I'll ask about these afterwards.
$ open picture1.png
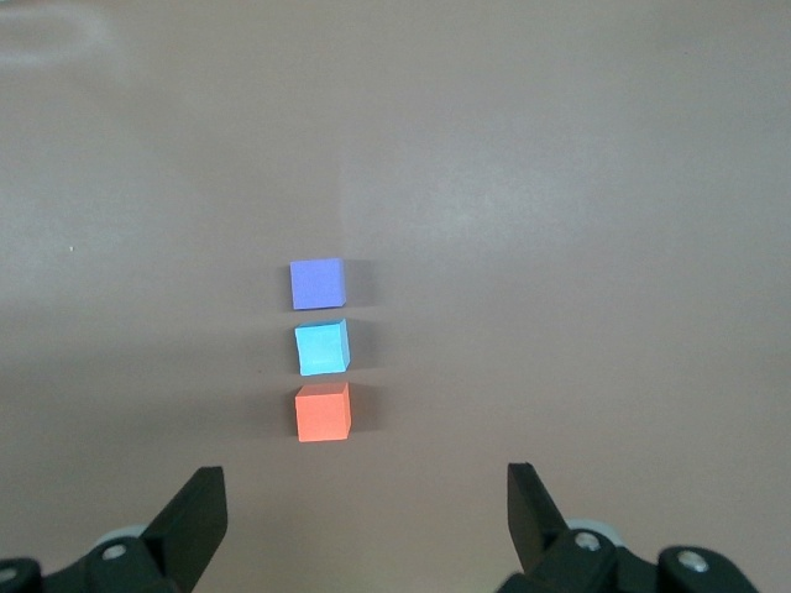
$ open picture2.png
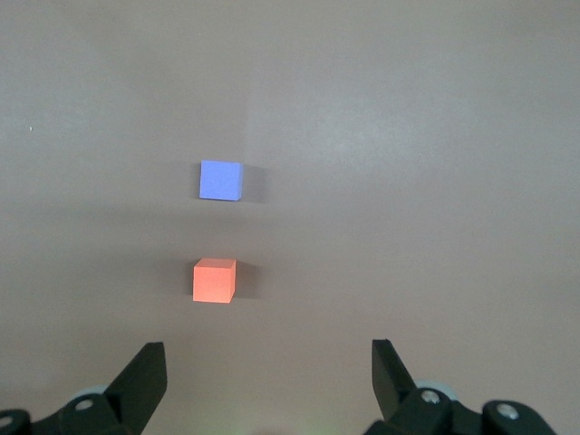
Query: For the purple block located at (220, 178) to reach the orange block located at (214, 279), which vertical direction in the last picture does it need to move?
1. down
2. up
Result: 1.
